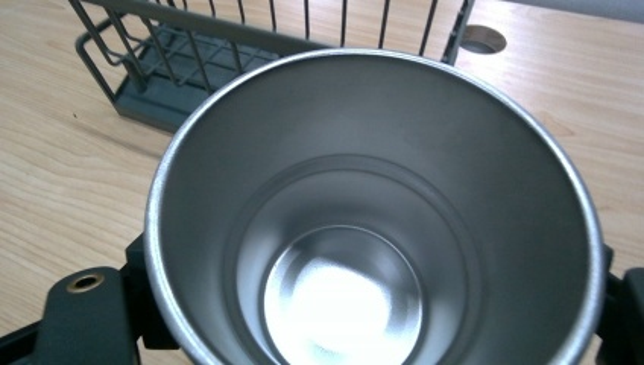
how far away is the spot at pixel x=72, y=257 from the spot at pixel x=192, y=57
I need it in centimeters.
The distance is about 15.5 cm.
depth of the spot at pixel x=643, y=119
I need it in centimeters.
The depth is 25.2 cm.
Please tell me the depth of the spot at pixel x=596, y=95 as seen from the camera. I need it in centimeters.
About 26.8 cm.
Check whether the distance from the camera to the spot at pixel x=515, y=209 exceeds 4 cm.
yes
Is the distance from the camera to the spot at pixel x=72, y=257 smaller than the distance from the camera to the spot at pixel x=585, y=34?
yes
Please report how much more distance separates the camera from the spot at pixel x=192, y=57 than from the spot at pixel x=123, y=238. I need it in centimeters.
Estimated 4.1 cm.
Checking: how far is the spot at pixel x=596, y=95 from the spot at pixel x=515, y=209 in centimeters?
I'd say 28.4 cm.
